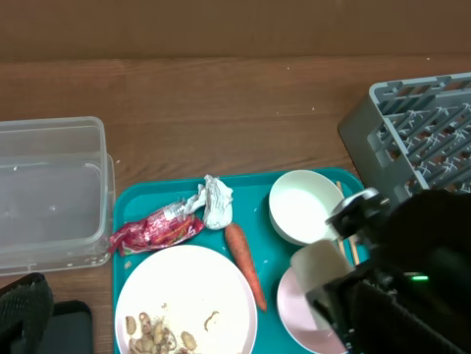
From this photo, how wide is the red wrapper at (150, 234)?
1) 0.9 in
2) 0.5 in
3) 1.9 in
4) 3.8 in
3
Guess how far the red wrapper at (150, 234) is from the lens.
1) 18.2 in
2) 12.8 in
1
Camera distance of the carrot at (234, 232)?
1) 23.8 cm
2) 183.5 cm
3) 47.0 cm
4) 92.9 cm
3
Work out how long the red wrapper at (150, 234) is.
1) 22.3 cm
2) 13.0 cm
2
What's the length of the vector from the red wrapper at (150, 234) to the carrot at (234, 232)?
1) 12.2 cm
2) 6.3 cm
1
